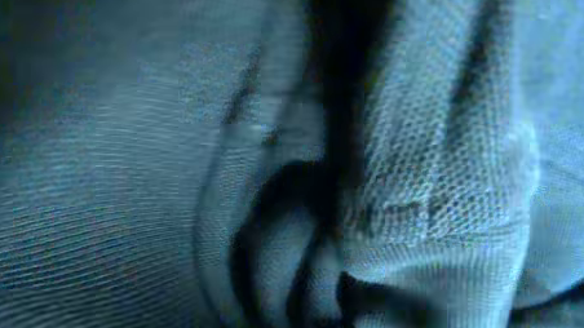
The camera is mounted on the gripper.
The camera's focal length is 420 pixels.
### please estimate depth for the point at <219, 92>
About 0.092m from the camera.

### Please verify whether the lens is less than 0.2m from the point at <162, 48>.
Yes.

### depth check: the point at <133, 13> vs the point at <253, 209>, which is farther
The point at <253, 209> is the more distant one.

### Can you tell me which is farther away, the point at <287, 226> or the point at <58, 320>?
My answer is the point at <287, 226>.

